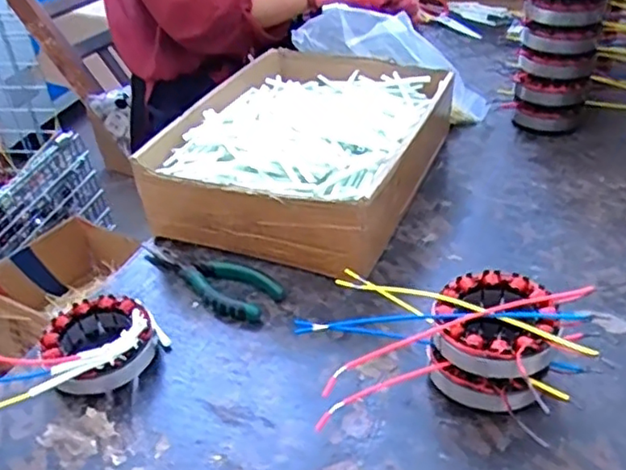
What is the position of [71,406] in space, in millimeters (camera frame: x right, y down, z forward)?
(-181, 129, 472)

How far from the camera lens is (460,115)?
80.2 cm

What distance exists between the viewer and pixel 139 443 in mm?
444

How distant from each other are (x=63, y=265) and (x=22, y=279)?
7.2 centimetres

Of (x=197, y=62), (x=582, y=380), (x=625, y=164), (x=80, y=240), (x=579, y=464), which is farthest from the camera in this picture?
(x=80, y=240)

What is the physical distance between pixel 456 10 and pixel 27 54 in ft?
2.806

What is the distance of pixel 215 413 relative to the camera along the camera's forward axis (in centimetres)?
45.9

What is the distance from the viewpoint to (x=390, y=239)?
624 millimetres

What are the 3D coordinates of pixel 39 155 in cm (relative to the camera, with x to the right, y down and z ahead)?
(-53.6, -15.6, 122.9)

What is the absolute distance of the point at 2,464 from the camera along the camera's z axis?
43.9 cm

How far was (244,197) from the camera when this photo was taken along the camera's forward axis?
54.7cm

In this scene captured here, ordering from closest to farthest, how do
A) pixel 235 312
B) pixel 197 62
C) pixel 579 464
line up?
pixel 579 464
pixel 235 312
pixel 197 62

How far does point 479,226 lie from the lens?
631mm

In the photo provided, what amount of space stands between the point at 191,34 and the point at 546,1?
1.606 ft

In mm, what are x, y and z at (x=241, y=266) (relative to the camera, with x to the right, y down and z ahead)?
(-66, 29, 580)

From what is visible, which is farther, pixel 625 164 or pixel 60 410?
pixel 625 164

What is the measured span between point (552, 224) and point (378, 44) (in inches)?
11.69

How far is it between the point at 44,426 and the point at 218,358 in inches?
5.28

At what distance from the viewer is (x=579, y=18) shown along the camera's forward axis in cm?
70.0

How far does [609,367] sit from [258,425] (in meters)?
0.263

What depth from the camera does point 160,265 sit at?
23.62 inches

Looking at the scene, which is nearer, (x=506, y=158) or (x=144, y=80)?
(x=506, y=158)

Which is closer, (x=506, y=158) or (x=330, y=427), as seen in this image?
(x=330, y=427)
